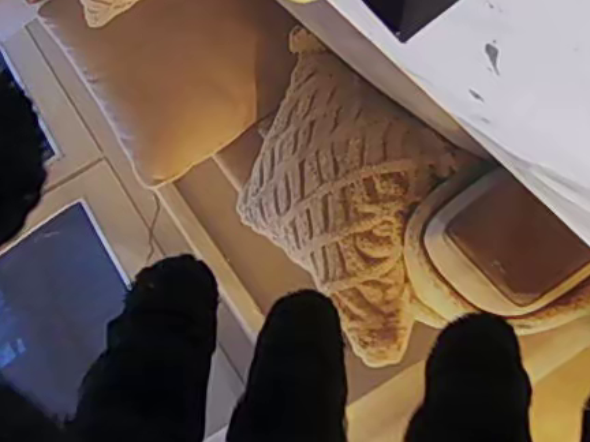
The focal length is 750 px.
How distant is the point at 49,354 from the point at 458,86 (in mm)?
402

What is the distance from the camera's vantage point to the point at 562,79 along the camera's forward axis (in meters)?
0.344

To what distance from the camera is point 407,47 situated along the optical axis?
484mm

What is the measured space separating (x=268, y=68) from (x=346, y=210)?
0.579 feet

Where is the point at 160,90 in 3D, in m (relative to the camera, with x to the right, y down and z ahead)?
(-0.133, -0.129, 0.714)

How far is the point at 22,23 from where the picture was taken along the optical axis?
0.810 metres

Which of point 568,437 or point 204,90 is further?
point 204,90

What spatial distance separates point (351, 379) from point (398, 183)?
0.540 feet

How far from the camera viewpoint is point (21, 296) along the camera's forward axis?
650 mm

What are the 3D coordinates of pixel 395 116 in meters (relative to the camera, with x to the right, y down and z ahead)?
(0.084, -0.090, 0.641)

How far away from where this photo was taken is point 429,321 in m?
0.550

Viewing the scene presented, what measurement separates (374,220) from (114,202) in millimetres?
239

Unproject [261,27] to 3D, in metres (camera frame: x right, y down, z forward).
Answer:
(-0.034, -0.193, 0.727)

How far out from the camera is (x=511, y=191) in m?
0.584

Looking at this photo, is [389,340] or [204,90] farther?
[204,90]

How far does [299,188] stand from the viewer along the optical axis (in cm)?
62.4

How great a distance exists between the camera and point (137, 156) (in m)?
0.681

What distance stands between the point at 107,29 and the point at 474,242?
452 millimetres

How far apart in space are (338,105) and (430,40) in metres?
0.217

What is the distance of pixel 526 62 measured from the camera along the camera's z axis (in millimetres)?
361
